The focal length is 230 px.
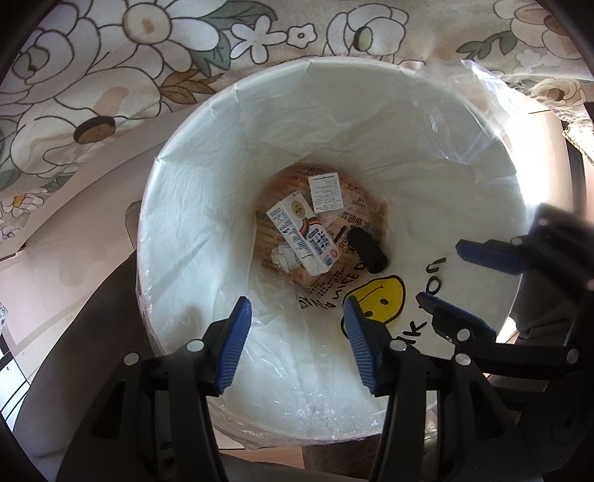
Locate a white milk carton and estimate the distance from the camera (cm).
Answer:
(303, 237), 32.7 cm

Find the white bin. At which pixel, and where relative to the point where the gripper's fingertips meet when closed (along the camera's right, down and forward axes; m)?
(208, 156), offset (-0.047, -0.082, -0.025)

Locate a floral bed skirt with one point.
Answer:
(111, 74)

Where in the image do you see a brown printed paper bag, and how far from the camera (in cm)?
(360,209), 36.7 cm

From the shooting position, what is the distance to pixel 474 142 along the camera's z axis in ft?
0.278

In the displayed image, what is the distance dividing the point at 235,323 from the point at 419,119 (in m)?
0.140

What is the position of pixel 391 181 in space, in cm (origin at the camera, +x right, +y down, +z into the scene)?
(11.1, -7.9, 25.3)

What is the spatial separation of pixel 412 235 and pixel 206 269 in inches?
9.32

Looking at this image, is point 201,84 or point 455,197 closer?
point 201,84

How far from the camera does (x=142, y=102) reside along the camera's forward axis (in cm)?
7.3

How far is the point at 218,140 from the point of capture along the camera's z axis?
100 mm

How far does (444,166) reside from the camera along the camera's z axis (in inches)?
5.92

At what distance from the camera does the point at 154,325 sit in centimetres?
9.2

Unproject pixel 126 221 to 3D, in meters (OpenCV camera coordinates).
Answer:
(-0.308, -0.045, 0.318)

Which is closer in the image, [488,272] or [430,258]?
[488,272]

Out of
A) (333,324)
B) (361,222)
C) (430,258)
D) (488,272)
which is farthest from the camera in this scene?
(361,222)

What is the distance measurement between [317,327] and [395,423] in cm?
21.7

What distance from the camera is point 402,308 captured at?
23.9 cm

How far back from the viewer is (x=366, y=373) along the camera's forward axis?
74mm

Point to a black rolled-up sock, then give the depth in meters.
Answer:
(367, 254), 0.333 meters

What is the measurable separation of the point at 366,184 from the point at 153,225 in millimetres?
301

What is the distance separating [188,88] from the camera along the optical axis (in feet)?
0.265
